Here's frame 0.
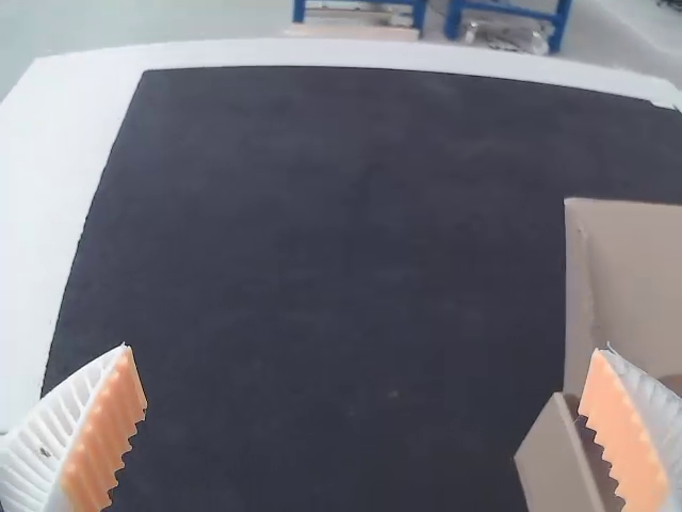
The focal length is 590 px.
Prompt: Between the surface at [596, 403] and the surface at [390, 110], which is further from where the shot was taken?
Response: The surface at [390, 110]

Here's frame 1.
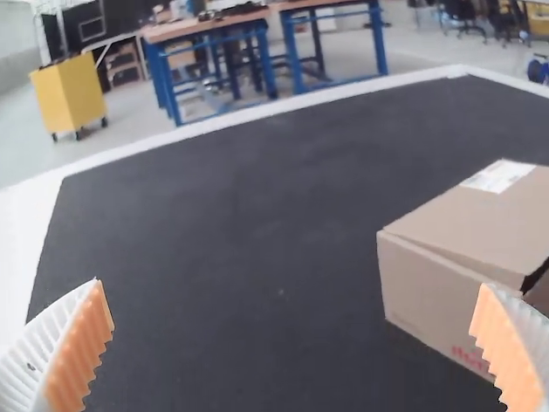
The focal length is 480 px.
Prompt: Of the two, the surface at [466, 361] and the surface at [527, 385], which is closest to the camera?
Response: The surface at [527, 385]

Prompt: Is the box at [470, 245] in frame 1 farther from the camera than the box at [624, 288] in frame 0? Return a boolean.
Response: False

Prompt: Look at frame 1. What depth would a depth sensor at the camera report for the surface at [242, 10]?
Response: 306.4 centimetres

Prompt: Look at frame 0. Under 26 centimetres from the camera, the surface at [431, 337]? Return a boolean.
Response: False

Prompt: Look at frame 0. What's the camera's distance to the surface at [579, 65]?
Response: 110.5 centimetres

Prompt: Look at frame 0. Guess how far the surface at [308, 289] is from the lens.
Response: 52.4 centimetres

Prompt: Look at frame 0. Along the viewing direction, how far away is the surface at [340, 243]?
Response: 57.8 centimetres

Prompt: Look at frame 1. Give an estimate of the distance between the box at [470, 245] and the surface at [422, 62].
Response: 454.6 centimetres

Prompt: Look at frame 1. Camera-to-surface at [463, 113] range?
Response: 82.5 centimetres

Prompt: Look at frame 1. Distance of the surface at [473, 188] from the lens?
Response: 35.9 centimetres

